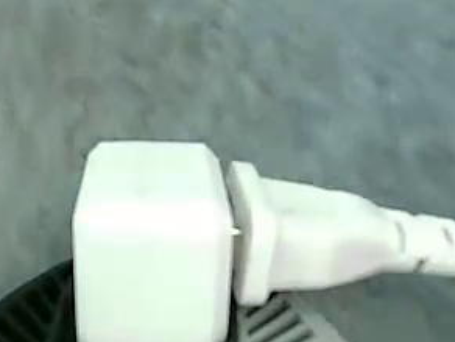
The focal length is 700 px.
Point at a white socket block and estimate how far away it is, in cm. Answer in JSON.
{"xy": [150, 219], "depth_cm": 9.9}
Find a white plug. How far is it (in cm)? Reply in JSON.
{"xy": [310, 236], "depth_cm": 10.3}
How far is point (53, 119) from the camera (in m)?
0.172
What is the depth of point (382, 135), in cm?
14.2
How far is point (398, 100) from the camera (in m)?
0.141
